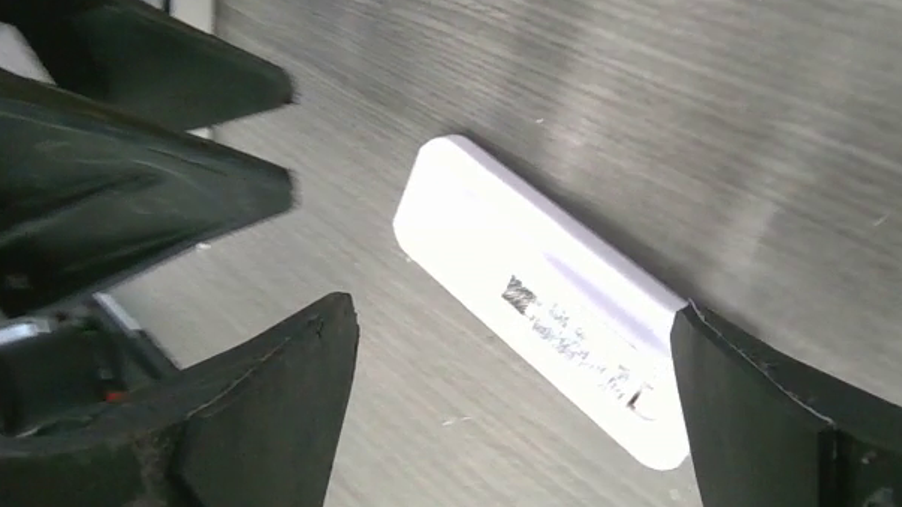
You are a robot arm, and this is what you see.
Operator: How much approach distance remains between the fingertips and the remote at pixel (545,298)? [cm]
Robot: 3.4 centimetres
